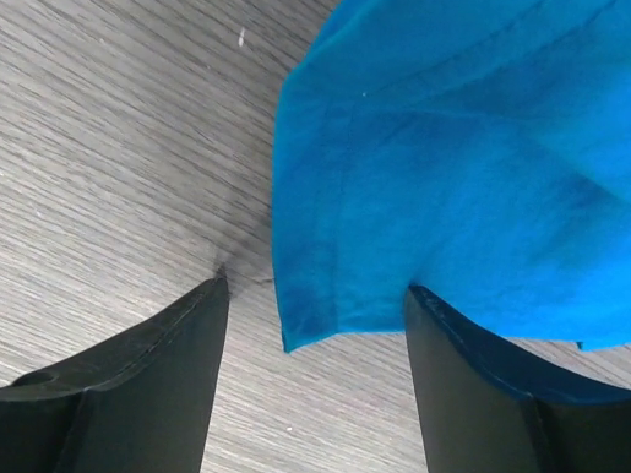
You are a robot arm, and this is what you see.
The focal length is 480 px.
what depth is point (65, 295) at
~15.4 centimetres
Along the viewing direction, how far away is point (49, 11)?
~10.9 centimetres
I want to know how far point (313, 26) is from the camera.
~10.9 centimetres
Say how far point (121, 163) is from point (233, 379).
~8.6 centimetres
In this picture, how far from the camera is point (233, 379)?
~17.3 centimetres
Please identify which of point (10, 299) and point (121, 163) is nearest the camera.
point (121, 163)
